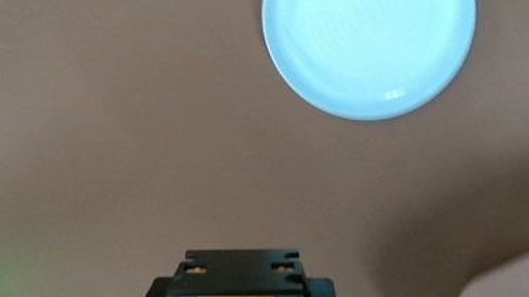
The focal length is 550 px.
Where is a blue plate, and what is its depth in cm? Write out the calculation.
Pixel: (371, 0)
Edges: (263, 12), (474, 12)
Apparent size = 474 - 263 = 211 px
Real size ≈ 18.5 cm
Distance = focal length * real size / apparent size = 550 * 18.5 / 211 = 48.2 cm
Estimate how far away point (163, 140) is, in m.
0.57
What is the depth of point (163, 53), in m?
0.54
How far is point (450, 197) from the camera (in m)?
0.54
